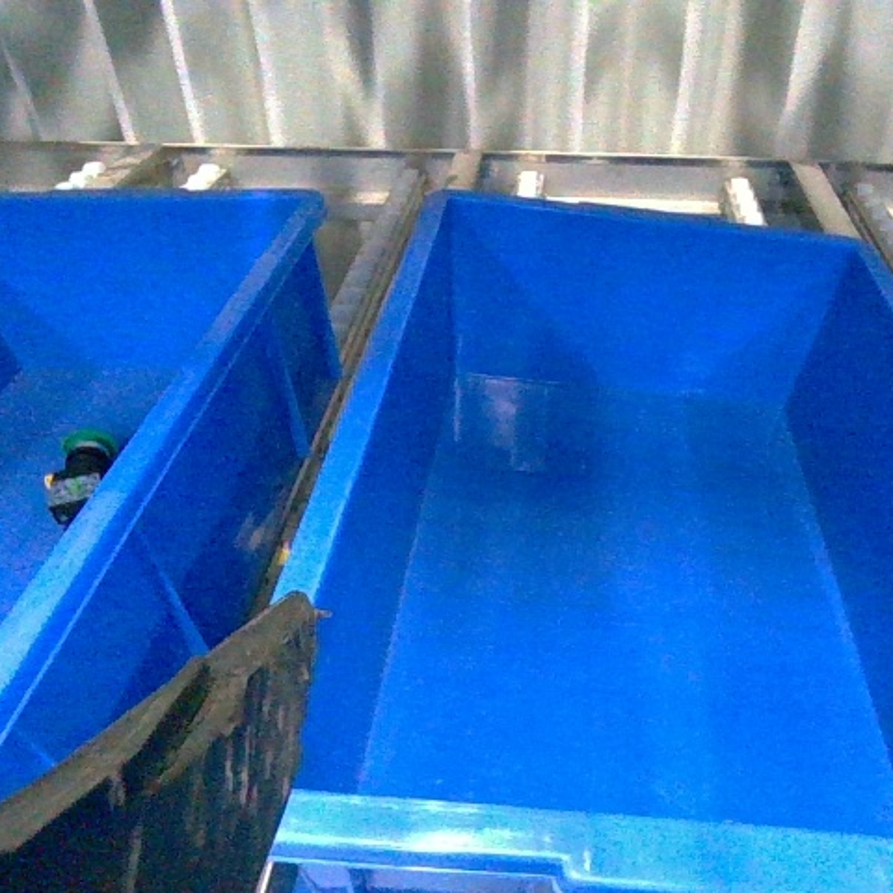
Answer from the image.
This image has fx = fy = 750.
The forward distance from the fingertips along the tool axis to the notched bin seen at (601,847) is 2.1 inches.
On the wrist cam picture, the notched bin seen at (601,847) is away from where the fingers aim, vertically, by 5.4 inches down.
